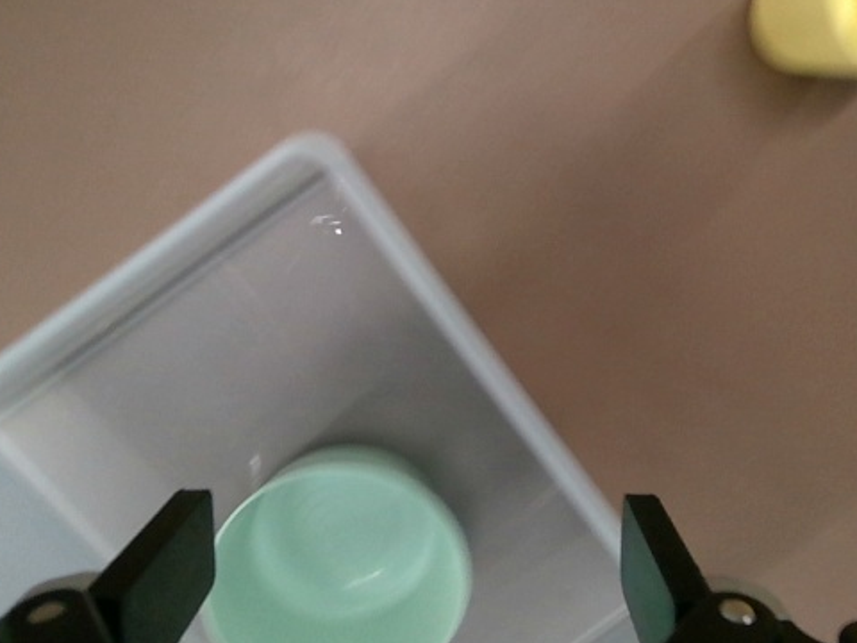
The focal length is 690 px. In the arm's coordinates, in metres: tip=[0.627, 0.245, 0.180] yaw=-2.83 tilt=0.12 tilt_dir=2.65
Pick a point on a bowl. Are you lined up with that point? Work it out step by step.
Bowl: at (343, 567)
Going straight down, the gripper lands at: (413, 305)
Offset right in the image ≈ -0.042 m
Offset up in the image ≈ -0.139 m
Image right, in the arm's axes = (cos(yaw), sin(yaw)) = (cos(-2.83), sin(-2.83)) = (-0.952, -0.307)
Image up, in the arm's axes = (-sin(yaw), cos(yaw)) = (0.307, -0.952)
Move = offset right × image right + offset up × image up = -0.042 × (-0.952, -0.307) + (-0.139) × (0.307, -0.952) = (-0.003, 0.145) m
New position = tip + move = (0.627, 0.245) + (-0.003, 0.145) = (0.624, 0.390) m
Length of the move = √((-0.003)² + 0.145²) = 0.145 m
Lined up (within 0.02 m)? 0.145 ≥ 0.02, so no
